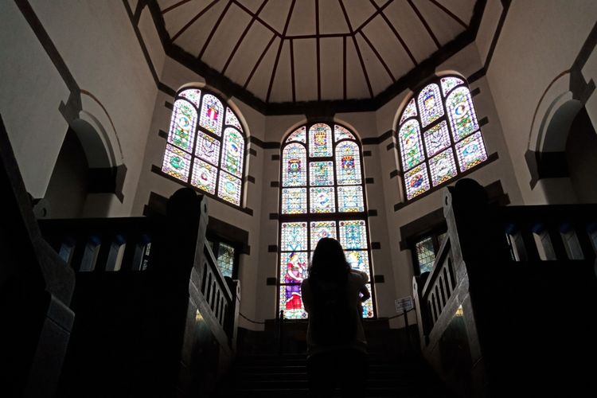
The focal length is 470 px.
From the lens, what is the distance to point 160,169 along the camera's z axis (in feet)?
29.7

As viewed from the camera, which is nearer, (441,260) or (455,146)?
(441,260)

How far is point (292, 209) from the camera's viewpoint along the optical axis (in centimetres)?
1056

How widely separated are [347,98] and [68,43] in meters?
7.10

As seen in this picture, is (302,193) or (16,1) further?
(302,193)

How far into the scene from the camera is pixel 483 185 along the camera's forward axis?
8461 mm

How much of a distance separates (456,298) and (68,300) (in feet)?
9.05

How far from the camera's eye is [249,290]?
9.28 m

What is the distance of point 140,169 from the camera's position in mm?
8797

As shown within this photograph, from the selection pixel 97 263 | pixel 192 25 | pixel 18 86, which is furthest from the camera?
pixel 192 25

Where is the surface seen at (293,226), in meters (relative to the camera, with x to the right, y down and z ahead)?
(-0.11, 0.61, 10.34)

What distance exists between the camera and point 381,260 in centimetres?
964

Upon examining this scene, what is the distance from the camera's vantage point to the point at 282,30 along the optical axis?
11078mm

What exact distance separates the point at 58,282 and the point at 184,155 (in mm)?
7801

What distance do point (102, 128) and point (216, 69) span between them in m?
4.40

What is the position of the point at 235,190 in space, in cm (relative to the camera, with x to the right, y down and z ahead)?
(-140, -18, 1030)

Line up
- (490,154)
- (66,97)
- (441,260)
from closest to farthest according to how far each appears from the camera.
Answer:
(441,260), (66,97), (490,154)

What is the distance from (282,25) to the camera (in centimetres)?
1097

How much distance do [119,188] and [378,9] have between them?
269 inches

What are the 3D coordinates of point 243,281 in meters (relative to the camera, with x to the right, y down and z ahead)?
(-1.08, 1.64, 9.25)

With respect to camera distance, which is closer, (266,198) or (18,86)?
(18,86)

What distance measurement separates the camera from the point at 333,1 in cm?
1058

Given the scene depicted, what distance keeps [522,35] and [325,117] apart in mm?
5060
